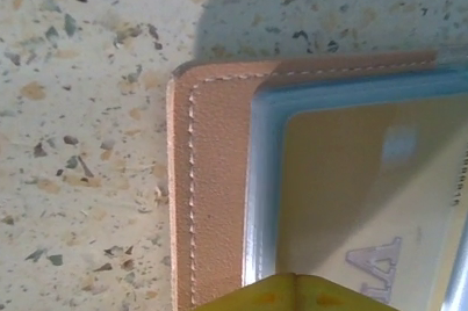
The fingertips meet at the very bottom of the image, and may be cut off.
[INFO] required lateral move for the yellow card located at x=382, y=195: Right
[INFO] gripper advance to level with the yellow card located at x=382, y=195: 1.5 centimetres
